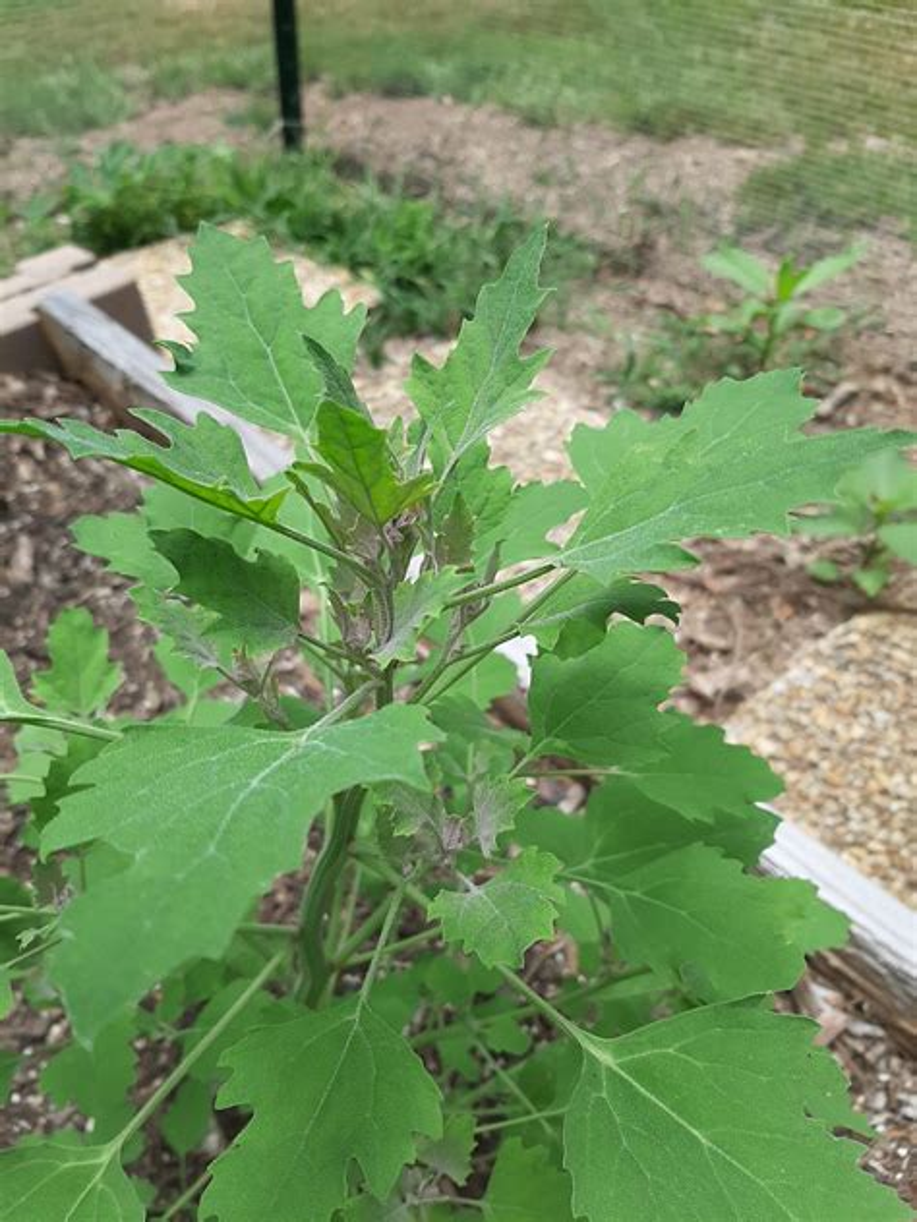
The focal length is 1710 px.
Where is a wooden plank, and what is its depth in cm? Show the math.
Location: (136, 374)
Edge pixels: (37, 310), (281, 468)
Size in pixels = sqrt((281 - 37)^2 + (468 - 310)^2) = 291 px
Actual size: about 30.5 cm
Depth = focal length * actual size / size in pixels = 1710 * 30.5 / 291 = 179.2 cm
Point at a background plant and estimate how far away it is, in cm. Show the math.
Location: (738, 331)
Edge pixels: (616, 389), (857, 258)
Size in pixels = sqrt((857 - 616)^2 + (389 - 258)^2) = 274 px
Actual size: about 31.4 cm
Depth = focal length * actual size / size in pixels = 1710 * 31.4 / 274 = 196.0 cm
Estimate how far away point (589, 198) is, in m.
2.291
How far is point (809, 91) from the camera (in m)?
2.038
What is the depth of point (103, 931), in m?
0.865
